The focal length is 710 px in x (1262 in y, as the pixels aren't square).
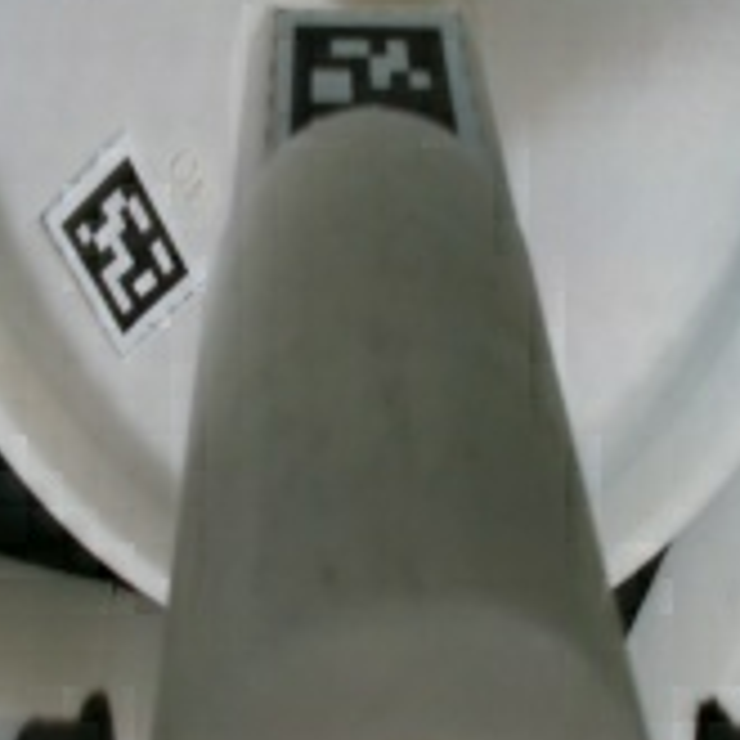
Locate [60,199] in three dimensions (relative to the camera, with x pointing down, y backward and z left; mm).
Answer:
(-21, -154, 67)

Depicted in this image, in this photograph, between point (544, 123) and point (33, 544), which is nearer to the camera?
point (544, 123)

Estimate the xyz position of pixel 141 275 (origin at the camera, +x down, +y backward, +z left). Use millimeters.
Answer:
(-12, -161, 52)

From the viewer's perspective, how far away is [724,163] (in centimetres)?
14.9

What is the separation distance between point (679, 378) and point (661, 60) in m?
0.05

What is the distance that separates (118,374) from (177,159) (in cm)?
3.8

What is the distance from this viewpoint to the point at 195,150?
14.9cm

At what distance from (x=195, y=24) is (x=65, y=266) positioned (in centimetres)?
4.8

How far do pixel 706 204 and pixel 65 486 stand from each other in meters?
0.15

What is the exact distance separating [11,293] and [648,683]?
172mm

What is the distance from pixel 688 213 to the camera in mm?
154

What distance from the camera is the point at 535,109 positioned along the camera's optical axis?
14.5cm

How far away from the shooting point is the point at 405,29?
0.11 meters

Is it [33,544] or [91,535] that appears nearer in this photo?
[91,535]

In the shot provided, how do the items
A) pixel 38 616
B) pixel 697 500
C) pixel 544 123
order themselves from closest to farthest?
pixel 544 123
pixel 697 500
pixel 38 616

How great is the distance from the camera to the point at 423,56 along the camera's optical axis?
10.9 centimetres

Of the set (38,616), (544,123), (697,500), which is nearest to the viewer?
(544,123)

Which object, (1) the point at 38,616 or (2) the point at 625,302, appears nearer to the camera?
(2) the point at 625,302

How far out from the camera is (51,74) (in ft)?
0.47

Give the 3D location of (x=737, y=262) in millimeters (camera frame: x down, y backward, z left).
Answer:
(-13, -157, -80)

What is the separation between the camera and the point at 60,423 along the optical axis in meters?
0.17

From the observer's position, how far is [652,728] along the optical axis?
0.19 metres

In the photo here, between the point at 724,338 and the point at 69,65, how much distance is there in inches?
5.70
